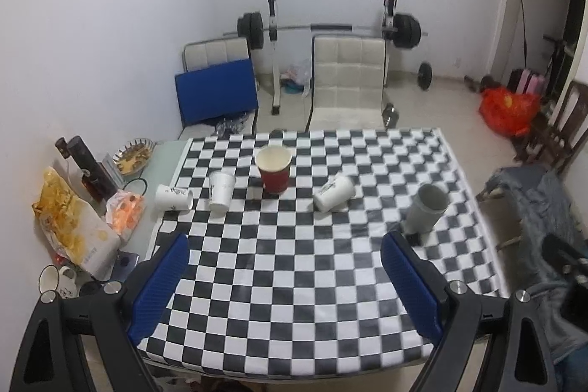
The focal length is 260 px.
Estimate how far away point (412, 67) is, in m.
2.385
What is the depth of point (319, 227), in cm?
58.8
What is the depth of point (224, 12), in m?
2.030
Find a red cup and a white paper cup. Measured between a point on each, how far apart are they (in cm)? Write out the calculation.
Red cup: pixel (273, 161), depth ≈ 60.5 cm
White paper cup: pixel (339, 189), depth ≈ 58.8 cm
Gap in the image plane ≈ 16.6 cm
Depth gap = 60.5 - 58.8 = 1.7 cm
Total distance = sqrt(gap in the image plane^2 + depth gap^2) = sqrt(16.6^2 + 1.7^2) = 16.7 cm
